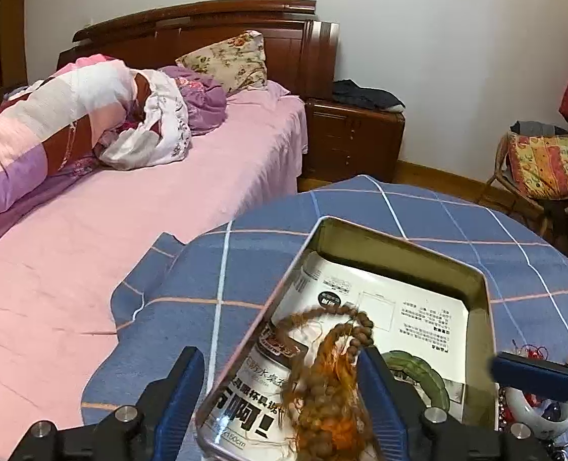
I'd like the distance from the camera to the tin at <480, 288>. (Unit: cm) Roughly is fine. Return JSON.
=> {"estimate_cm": 21}
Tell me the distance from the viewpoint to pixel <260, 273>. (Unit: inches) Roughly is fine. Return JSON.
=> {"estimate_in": 10}
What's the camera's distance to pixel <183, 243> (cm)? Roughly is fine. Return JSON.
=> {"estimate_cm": 50}
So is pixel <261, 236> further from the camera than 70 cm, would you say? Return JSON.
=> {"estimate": false}
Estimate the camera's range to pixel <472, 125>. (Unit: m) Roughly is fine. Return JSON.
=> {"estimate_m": 1.74}
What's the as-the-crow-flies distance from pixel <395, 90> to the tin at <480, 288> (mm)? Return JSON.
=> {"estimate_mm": 1885}
